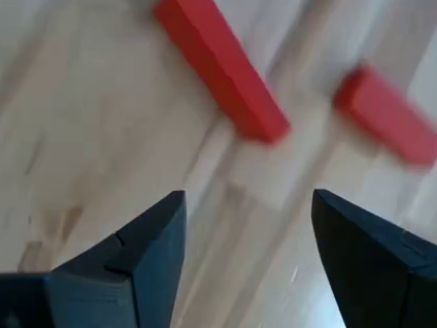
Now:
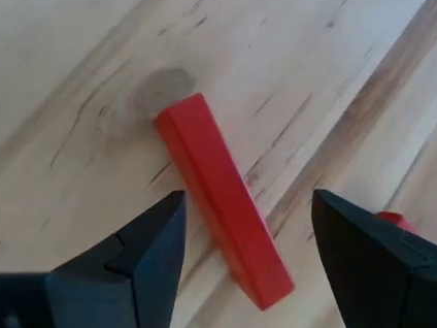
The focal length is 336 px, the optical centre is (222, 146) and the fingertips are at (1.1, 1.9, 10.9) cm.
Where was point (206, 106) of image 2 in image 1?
out of view
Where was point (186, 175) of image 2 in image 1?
[188, 52]
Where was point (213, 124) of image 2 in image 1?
out of view
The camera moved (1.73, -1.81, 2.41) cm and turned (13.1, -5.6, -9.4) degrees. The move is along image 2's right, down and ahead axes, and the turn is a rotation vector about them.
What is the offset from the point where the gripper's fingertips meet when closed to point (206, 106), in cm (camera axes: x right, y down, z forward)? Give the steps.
In image 1: out of view, so can't triangulate
Estimated depth: about 11.4 cm
Right of the camera = (x - centre x) * depth / focal length = (206 - 222) * 11.4 / 336 = -0.5 cm
Down from the camera = (y - centre y) * depth / focal length = (106 - 146) * 11.4 / 336 = -1.4 cm
From the fingertips = (right, down, depth) - fingertips = (-0.5, -1.4, 11.4) - (1.1, 1.9, 10.9) = (-1.6, -3.3, 0.5) cm
Between the fingers? no
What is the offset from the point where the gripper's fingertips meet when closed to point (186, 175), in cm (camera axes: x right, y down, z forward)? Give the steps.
In image 1: (188, 52)
Lens distortion: small
With the camera's turn undone = (188, 52) rotated by (-13.1, 5.6, 9.4) degrees = (231, 130)
Shift in x = 231 - 186 = 45 px
Pixels from centre = 231 - 222 = 9 px
Depth = (focal length * move right - pixels from centre * move ahead) / shift = (336 * 1.73 - 9 * 2.41) / 45 = (581.28 - 21.69) / 45 = 559.59 / 45 = 12.4 cm
Right of the camera = (x - centre x) * depth / focal length = (186 - 222) * 12.4 / 336 = -1.3 cm
Down from the camera = (y - centre y) * depth / focal length = (175 - 146) * 12.4 / 336 = 1.1 cm
From the fingertips = (right, down, depth) - fingertips = (-1.3, 1.1, 12.4) - (1.1, 1.9, 10.9) = (-2.4, -0.8, 1.5) cm
Between the fingers? no
